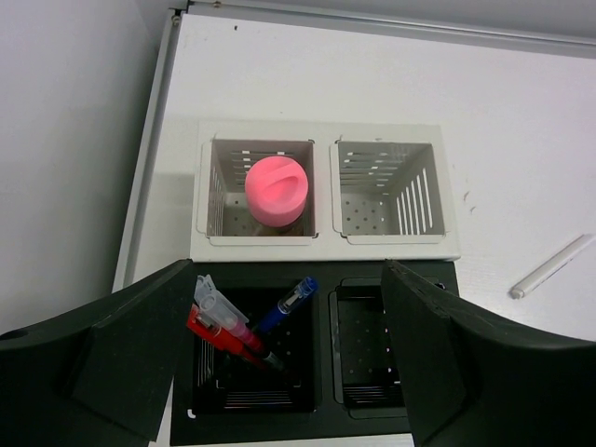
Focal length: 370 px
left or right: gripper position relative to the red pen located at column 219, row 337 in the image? right
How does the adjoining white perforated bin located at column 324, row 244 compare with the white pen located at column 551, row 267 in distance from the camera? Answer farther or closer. closer
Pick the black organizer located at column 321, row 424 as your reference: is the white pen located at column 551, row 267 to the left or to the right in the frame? right
